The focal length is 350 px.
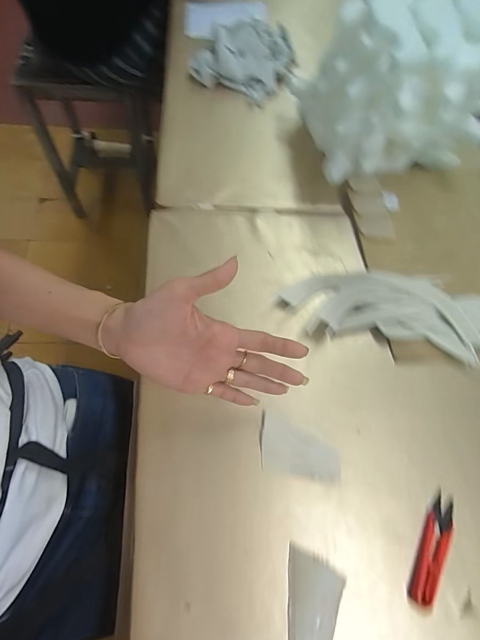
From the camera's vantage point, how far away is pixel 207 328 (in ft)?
0.958

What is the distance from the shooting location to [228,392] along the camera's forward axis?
32.3 cm

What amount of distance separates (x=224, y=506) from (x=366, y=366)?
0.722 feet

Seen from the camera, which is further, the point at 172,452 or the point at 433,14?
the point at 433,14

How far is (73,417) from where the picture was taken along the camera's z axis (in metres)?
0.413

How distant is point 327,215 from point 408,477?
348 mm

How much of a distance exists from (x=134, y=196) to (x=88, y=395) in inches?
40.72

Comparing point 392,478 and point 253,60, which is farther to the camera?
point 253,60

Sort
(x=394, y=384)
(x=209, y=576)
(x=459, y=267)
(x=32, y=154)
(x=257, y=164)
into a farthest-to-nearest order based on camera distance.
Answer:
(x=32, y=154) > (x=257, y=164) > (x=459, y=267) > (x=394, y=384) > (x=209, y=576)

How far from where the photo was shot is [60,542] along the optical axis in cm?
36.0

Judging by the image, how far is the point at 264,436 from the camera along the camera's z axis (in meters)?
0.369

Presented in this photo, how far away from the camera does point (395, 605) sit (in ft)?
1.048

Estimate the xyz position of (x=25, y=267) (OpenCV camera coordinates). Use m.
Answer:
(-0.205, -0.050, 0.326)

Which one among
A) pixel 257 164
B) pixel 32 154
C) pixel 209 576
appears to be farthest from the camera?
pixel 32 154

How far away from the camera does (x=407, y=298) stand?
0.428m

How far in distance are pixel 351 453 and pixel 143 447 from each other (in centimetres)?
21.9

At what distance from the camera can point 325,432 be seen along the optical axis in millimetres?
376

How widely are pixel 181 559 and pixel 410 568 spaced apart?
21.5cm

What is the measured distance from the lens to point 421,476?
1.195 ft

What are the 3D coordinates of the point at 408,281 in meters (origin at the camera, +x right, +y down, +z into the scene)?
(0.206, -0.047, 0.430)

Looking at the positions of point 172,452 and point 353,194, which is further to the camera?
point 353,194

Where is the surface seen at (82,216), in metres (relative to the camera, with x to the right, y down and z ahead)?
(-0.569, -0.373, 1.242)

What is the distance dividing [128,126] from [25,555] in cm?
146.2
